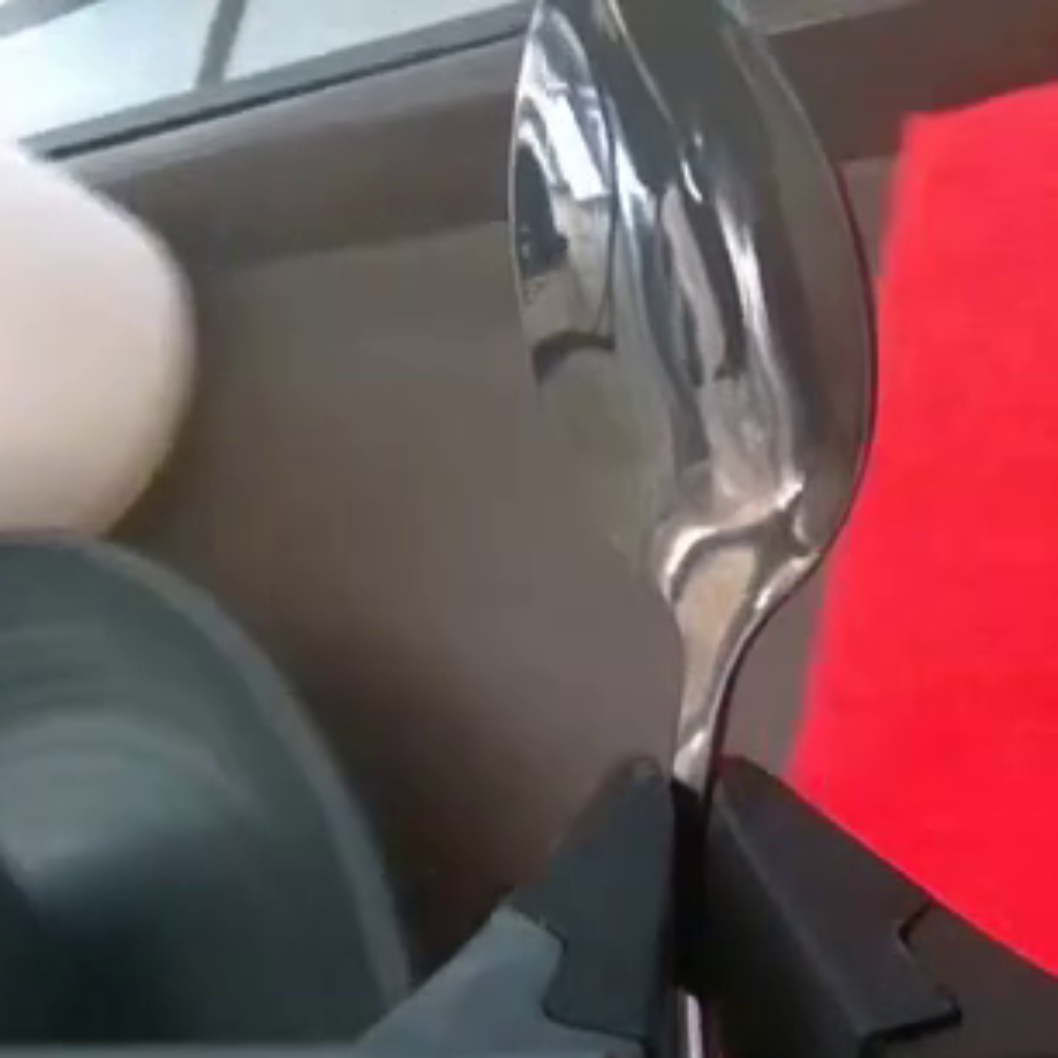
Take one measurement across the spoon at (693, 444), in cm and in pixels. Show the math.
Real size ≈ 2.7 cm
Endpoints: (583, 474), (870, 397)
Size in the image = √((870 − 583)² + (474 − 397)²) = 297 px
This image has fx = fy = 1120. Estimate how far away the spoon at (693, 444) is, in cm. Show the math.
Distance = focal length × real size ÷ size in the image = 1120 × 2.7 ÷ 297 = 10.2 cm
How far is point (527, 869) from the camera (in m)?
0.168
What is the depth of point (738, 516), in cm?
10.1
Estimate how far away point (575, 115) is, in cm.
10.2
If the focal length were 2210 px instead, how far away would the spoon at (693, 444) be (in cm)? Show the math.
Distance = focal length × real size ÷ size in the image = 2210 × 2.7 ÷ 297 = 20.1 cm
